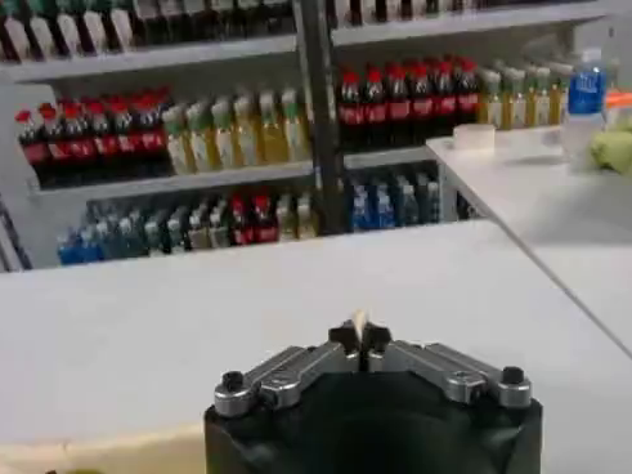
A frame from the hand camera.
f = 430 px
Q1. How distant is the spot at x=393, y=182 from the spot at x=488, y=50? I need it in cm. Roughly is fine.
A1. 59 cm

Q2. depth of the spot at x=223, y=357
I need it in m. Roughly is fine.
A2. 0.40 m

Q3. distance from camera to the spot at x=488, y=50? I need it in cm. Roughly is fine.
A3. 148 cm

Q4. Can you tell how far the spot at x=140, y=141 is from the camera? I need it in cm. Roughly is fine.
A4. 133 cm

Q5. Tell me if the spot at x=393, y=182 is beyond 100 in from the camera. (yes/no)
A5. no

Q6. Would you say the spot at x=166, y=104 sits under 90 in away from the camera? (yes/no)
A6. yes

